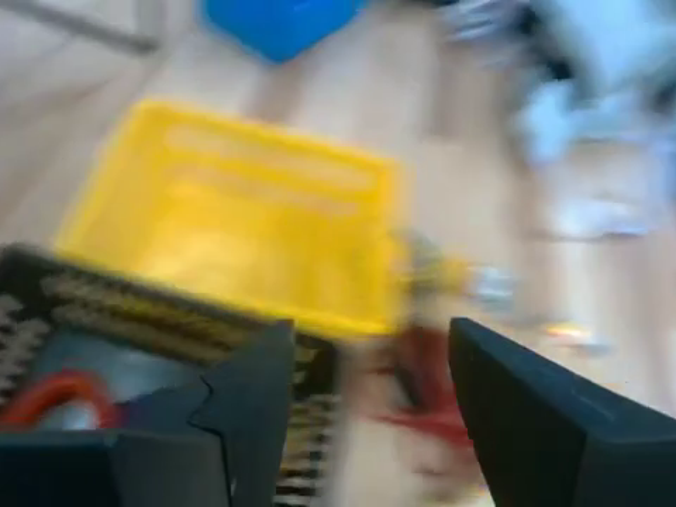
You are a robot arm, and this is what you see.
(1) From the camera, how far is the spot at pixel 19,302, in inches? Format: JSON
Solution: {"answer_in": 7.8}
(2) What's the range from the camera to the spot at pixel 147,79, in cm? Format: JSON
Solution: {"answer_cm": 33.6}
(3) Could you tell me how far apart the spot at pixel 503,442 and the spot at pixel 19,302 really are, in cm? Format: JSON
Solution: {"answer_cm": 20.6}
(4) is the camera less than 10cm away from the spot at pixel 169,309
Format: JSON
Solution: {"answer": false}
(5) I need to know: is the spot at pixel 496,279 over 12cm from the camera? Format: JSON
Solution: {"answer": true}
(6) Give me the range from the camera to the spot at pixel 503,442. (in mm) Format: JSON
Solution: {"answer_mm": 79}
